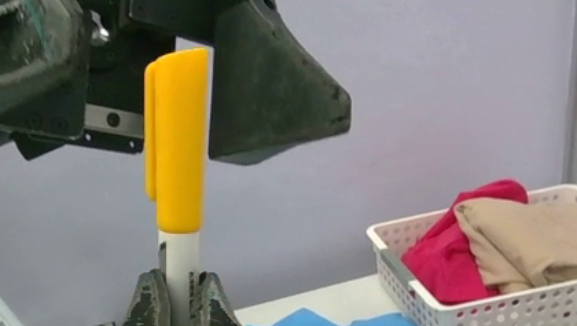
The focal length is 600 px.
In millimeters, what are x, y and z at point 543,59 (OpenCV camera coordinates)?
(344, -138, 899)

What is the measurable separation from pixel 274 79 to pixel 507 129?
0.766 metres

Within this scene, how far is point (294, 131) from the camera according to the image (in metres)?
0.208

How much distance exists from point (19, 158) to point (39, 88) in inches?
24.05

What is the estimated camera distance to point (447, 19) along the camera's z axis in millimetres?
835

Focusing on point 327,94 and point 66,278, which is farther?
point 66,278

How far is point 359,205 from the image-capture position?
2.886ft

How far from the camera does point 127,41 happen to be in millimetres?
245

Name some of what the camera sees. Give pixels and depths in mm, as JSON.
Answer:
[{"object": "cap", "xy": [177, 138], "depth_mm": 130}]

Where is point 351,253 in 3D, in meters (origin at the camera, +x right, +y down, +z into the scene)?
(0.090, 0.136, 0.901)

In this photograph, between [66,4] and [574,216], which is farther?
[574,216]

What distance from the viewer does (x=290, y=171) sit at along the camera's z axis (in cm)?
82.9

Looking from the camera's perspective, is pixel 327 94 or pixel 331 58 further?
pixel 331 58

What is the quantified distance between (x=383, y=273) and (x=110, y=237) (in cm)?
36.7

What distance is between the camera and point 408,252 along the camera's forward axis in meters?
0.803

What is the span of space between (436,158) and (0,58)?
2.578 feet

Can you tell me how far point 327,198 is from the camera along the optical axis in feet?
2.823

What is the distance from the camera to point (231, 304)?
862mm
